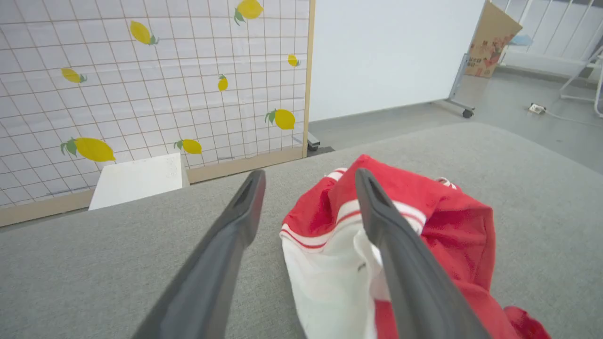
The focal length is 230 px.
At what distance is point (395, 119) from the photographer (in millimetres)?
1380

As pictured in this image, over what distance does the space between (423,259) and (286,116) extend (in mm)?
828

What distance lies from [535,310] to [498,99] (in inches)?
94.77

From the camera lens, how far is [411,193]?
16.2cm

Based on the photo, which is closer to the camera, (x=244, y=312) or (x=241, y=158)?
(x=244, y=312)

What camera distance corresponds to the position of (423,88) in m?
1.39

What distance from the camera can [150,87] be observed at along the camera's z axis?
62.5 centimetres

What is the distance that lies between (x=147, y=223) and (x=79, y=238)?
7.0 centimetres

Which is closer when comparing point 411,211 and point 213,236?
point 213,236

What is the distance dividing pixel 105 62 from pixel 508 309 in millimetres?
848

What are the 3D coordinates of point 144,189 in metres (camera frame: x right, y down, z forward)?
(-0.422, 0.080, 0.612)

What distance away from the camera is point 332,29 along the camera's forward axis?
95.4 cm

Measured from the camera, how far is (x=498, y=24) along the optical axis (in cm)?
214.6

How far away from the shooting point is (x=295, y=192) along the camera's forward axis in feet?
1.01

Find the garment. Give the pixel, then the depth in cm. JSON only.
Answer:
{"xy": [452, 221], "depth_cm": 17.6}

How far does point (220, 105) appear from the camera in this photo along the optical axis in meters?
0.73

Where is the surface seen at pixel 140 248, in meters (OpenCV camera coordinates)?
(-0.163, 0.090, 0.228)

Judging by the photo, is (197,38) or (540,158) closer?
(540,158)
